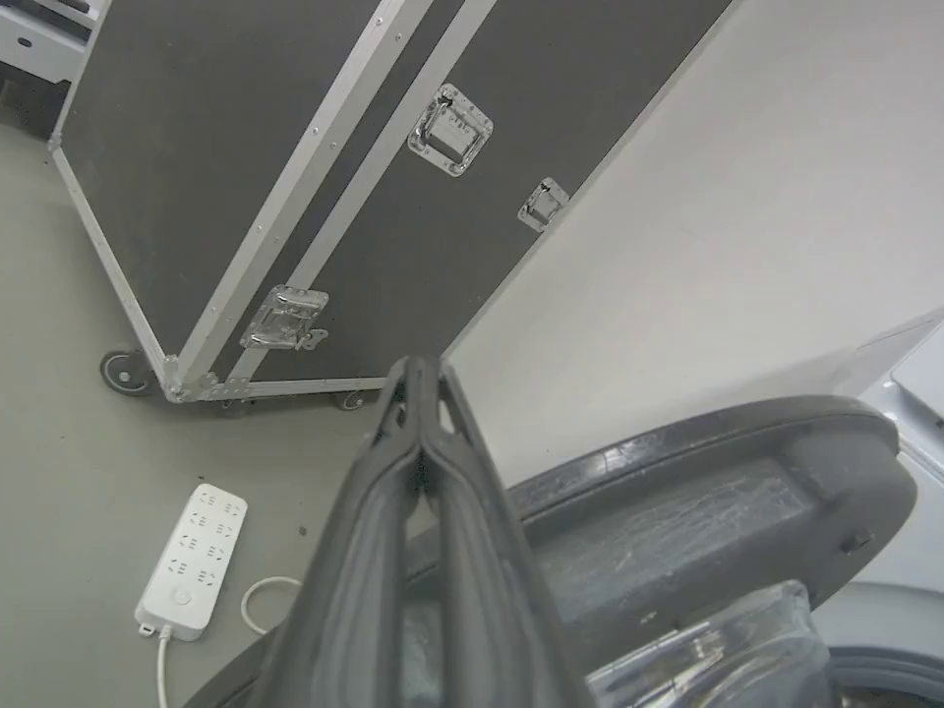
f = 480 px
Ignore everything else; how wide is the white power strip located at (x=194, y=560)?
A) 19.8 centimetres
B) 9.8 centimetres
B) 9.8 centimetres
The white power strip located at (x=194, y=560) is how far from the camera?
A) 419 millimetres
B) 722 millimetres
B) 722 millimetres
